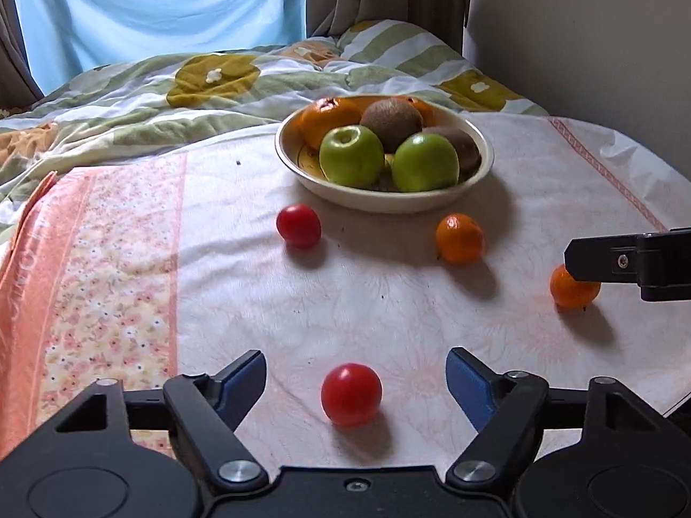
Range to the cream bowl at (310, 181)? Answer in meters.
0.303 m
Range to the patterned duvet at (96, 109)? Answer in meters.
0.858 m
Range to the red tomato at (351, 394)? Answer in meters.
0.196 m
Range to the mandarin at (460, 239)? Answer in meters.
0.274 m
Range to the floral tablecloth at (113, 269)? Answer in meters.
0.276 m
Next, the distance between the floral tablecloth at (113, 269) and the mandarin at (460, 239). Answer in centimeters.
26.8 cm
